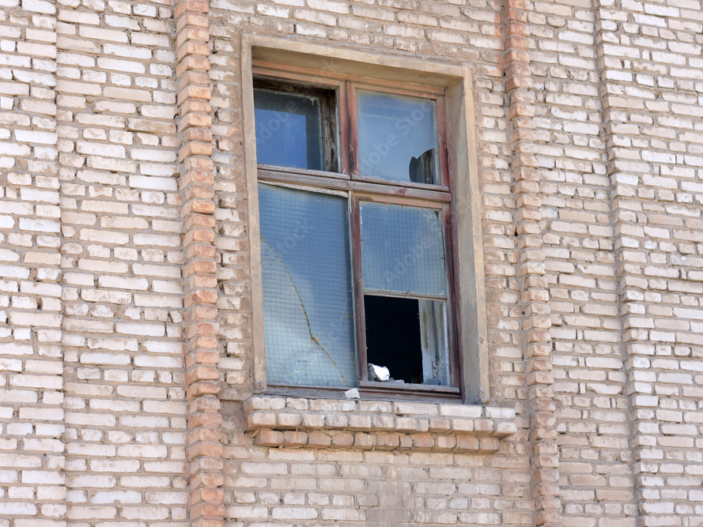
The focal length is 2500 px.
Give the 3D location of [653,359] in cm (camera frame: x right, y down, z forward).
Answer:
(169, 54, 1401)

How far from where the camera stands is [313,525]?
12.1 metres

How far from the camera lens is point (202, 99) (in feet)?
41.7

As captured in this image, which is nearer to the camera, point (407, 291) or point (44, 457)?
point (44, 457)

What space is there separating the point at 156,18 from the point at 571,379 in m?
3.01

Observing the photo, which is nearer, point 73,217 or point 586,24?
point 73,217

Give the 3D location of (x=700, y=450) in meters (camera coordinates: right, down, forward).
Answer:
(1.94, 1.04, 13.88)

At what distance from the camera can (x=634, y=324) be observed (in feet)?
45.9

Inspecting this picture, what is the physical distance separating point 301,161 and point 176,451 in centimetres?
247

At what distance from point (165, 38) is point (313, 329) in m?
1.71

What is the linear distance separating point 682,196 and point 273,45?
2819mm

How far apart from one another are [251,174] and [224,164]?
160 millimetres

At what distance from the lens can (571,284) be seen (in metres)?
14.0

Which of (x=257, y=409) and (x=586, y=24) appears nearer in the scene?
(x=257, y=409)

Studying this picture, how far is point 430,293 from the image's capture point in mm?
13838

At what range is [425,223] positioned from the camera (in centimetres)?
1408

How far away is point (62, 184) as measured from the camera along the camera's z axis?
12087 millimetres

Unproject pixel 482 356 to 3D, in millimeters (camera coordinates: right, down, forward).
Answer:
(702, 499, 13363)

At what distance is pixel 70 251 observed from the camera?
1195cm

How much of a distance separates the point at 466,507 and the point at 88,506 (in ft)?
7.55

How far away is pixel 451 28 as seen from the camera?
14.4 m
